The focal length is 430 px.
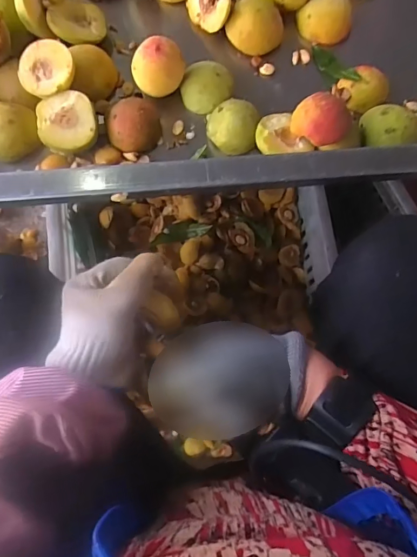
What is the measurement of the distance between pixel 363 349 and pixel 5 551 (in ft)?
0.929

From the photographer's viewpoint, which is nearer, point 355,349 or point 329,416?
point 329,416

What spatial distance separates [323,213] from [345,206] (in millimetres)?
165

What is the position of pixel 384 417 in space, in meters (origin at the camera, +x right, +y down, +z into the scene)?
(0.124, 0.098, 0.301)

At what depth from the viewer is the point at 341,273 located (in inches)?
15.08

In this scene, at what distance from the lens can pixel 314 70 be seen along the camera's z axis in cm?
44.9

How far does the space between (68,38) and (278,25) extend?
21.5cm

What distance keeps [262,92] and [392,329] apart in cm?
27.2

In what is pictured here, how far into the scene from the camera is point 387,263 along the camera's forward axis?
0.345 metres

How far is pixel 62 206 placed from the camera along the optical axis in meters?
0.559

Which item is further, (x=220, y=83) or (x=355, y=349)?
(x=220, y=83)

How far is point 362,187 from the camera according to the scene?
65.0cm

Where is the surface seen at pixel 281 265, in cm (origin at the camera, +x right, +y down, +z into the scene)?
(10.3, -1.8, 60.8)

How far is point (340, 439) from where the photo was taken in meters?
0.309

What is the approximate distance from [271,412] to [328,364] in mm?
57

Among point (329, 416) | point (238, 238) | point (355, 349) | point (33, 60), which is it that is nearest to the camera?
point (329, 416)

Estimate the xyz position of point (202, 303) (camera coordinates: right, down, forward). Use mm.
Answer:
(-7, 33, 559)

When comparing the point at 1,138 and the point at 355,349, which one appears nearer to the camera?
the point at 355,349

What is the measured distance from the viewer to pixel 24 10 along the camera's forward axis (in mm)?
414

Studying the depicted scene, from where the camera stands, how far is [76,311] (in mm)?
319

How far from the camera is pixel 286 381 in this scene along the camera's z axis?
0.324 meters

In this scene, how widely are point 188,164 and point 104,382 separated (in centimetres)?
19.4

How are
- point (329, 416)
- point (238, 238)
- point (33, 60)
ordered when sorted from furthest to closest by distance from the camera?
point (238, 238)
point (33, 60)
point (329, 416)
